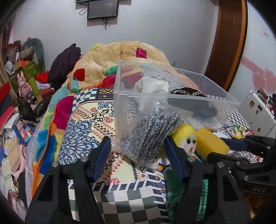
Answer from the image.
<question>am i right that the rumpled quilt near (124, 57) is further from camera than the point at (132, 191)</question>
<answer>yes</answer>
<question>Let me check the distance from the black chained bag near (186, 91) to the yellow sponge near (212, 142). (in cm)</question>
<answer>12.6 cm</answer>
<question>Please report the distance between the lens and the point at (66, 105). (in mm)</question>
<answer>362 mm</answer>
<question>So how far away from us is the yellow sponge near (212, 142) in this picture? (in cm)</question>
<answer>11.4 cm</answer>
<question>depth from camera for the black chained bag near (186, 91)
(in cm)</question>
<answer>20.6 cm</answer>
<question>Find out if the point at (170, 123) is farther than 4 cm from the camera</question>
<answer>yes</answer>
